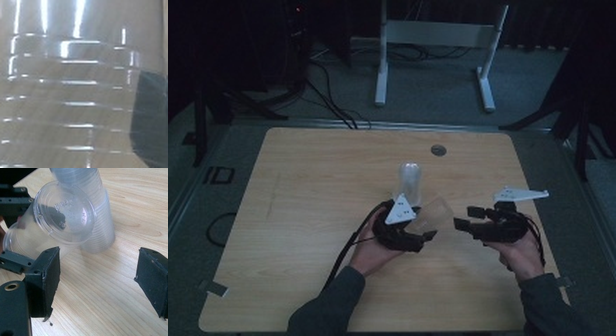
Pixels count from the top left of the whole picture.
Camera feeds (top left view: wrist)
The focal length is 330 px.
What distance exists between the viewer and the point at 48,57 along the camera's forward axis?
0.092 meters

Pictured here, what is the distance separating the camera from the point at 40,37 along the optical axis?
93 mm

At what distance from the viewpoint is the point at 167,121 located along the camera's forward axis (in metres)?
0.095

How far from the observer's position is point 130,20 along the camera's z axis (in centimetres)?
9.9

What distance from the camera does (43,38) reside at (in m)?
0.093

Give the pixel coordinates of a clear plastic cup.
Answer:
[55,106]

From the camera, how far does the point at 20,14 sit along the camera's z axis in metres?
0.094

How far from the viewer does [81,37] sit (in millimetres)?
95
